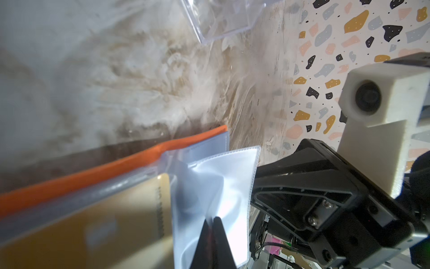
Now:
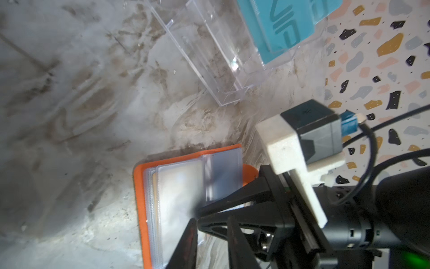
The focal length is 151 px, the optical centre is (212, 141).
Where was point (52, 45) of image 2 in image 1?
out of view
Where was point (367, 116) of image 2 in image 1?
[326, 94]
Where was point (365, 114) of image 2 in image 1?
[325, 93]
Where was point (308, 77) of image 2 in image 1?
[289, 42]
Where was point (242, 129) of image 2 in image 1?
[230, 99]
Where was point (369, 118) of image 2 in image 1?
[328, 97]
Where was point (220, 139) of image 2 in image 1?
[199, 114]
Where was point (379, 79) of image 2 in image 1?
[341, 58]
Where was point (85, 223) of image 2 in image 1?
out of view
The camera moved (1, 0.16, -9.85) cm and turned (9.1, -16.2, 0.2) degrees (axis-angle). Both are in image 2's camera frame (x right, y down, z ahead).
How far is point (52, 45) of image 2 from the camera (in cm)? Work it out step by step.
In image 1: out of view, so can't triangulate
Depth by eye ≈ 9.9 cm
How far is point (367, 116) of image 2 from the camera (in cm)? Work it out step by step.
In image 1: (326, 94)
Lens distortion: small
Corrected for the turn = (326, 94) rotated by (-9.1, 16.2, -0.2) degrees = (406, 108)
Shift in x = 406 - 367 = 39 px
Pixels from centre = 406 - 212 = 194 px
Depth = (focal length · move right - pixels from centre · move ahead) / shift = (151 · 1 - 194 · (-9.85)) / 39 = (151 - (-1910.9)) / 39 = 2061.9 / 39 = 52.9 cm
